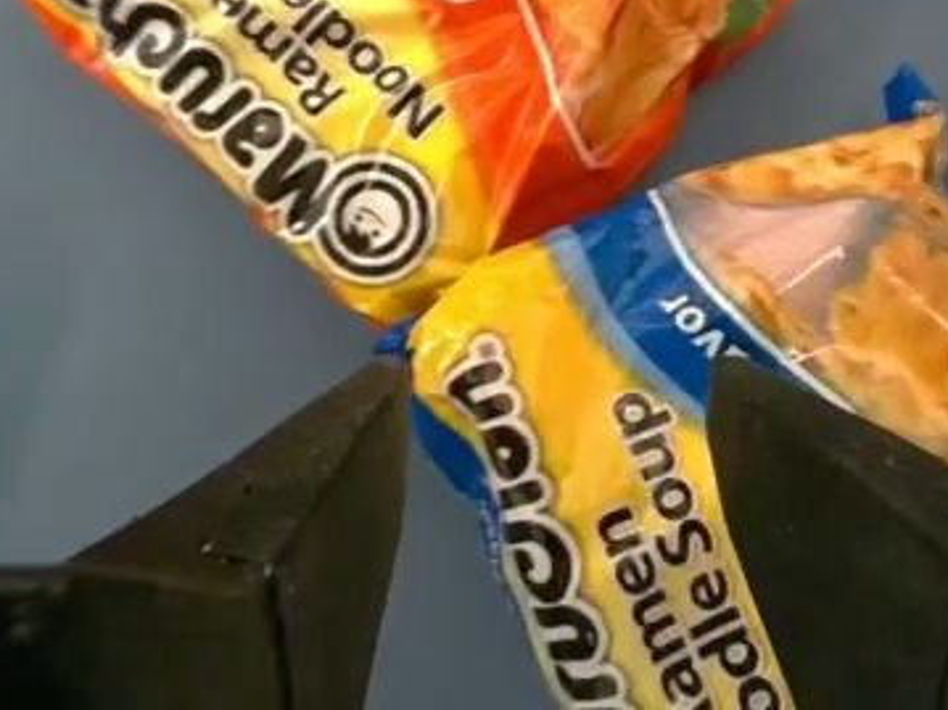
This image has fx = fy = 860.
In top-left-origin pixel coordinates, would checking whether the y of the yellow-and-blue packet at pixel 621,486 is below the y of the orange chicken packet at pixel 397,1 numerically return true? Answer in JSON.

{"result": "no"}

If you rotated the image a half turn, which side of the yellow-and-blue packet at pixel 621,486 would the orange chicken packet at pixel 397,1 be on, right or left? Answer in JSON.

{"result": "right"}

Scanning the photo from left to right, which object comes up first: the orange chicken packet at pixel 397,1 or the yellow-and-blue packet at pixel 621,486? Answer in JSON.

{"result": "the orange chicken packet"}

